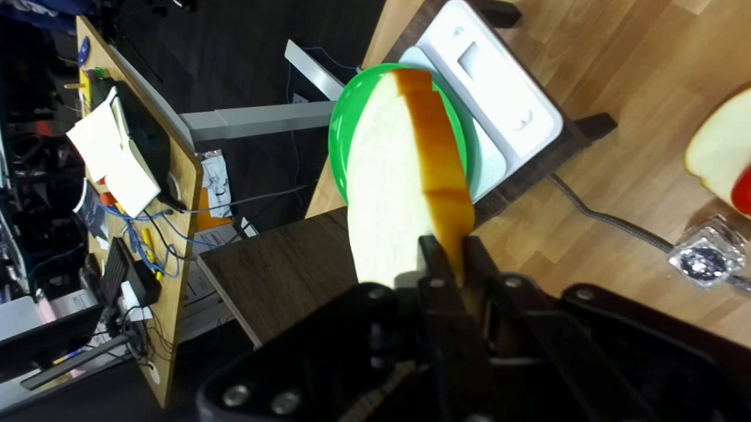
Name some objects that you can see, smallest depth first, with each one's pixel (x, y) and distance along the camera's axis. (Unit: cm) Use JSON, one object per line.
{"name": "crumpled foil wrapper", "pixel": [711, 253], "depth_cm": 35.6}
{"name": "white kitchen scale", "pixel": [506, 119], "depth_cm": 35.6}
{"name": "green bowl", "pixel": [348, 108], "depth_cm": 44.8}
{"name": "wooden desk", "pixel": [187, 170], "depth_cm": 104.8}
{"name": "white paper", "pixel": [95, 137], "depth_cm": 107.2}
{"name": "white paper", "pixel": [134, 188], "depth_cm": 107.4}
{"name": "black monitor", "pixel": [20, 354], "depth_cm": 146.8}
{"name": "black keyboard", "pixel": [117, 265], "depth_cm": 165.5}
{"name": "white paper", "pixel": [129, 303], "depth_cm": 167.4}

